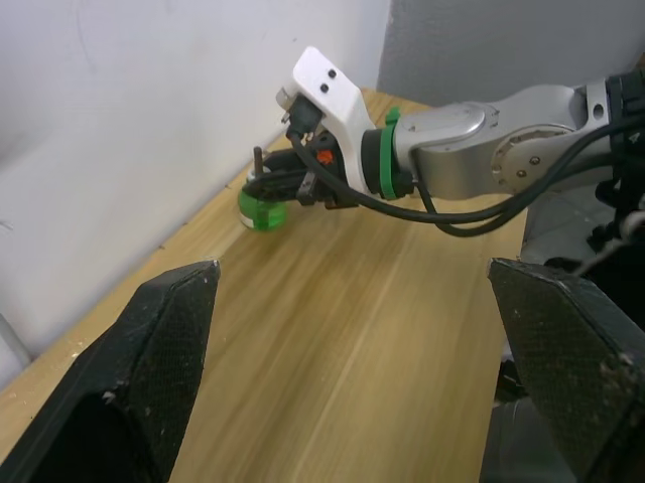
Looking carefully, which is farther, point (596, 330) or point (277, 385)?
point (277, 385)

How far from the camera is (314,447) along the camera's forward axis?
0.832ft

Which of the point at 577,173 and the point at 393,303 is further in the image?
the point at 393,303

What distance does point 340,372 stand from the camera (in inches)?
11.23

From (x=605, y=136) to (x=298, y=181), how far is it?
0.201 metres

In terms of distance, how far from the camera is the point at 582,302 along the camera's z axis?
0.232 ft

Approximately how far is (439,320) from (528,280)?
9.76 inches

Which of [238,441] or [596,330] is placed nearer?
[596,330]

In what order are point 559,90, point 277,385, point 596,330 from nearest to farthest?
point 596,330 < point 559,90 < point 277,385

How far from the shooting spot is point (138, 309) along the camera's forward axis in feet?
0.234

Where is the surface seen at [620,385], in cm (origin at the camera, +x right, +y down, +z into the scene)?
(4.6, 2.2, 6.0)

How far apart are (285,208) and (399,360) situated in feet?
0.569

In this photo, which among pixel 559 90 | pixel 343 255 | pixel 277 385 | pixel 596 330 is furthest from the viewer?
pixel 343 255

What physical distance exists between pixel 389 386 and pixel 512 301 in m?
0.209

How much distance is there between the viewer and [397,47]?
2.401ft

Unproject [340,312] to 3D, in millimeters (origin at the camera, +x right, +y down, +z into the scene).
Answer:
(15, 57, 318)

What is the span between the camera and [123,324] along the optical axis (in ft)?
0.222

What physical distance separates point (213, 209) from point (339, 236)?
0.411ft

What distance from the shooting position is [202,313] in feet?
0.285

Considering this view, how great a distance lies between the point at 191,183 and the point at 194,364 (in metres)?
0.314

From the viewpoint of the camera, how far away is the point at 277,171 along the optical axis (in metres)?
0.329

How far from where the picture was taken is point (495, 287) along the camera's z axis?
101 millimetres

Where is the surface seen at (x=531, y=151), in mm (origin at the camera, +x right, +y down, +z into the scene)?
(120, -52, 224)
